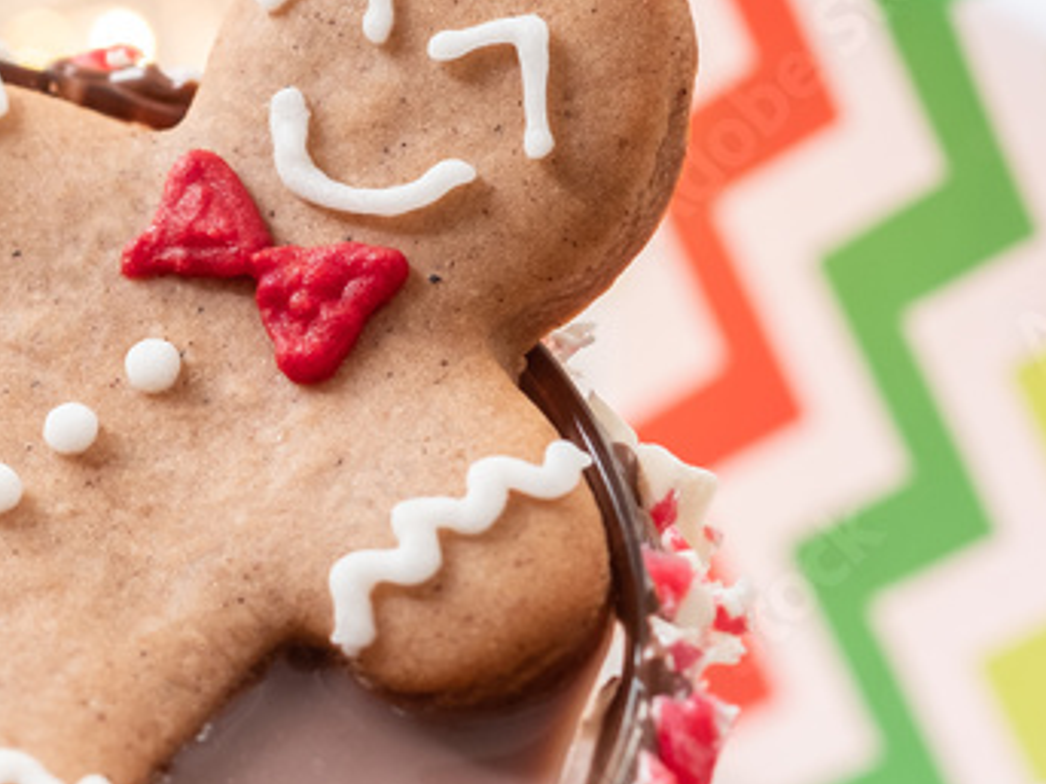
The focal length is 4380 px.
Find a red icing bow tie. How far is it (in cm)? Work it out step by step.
Pixel: (282, 273)
Endpoints: (154, 205), (364, 324)
Apparent span = sqrt((364 - 154)^2 + (324 - 205)^2) = 241 px
True span ≈ 1.5 cm
Depth = focal length * true span / apparent span = 4380 * 1.5 / 241 = 27.3 cm
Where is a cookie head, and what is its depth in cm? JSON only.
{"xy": [465, 80], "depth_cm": 27.2}
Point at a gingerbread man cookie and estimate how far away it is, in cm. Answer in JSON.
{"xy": [105, 425], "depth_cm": 27.2}
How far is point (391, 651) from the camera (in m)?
0.26
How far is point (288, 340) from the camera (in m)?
0.27
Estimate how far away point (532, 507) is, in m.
0.26
